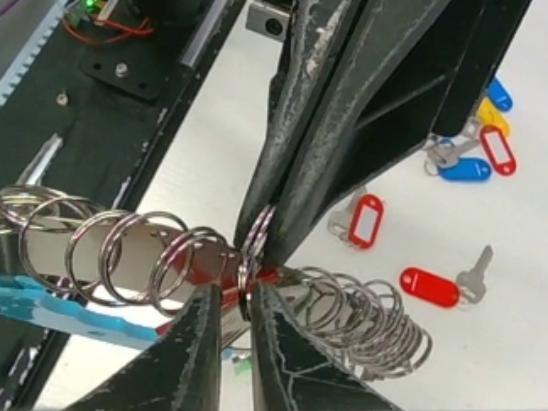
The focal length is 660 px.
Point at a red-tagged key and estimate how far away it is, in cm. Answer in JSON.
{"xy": [420, 284], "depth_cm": 50.7}
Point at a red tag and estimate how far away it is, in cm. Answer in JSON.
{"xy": [367, 217], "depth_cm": 52.4}
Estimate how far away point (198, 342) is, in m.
0.105
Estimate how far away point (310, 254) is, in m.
0.507
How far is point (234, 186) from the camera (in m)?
0.519
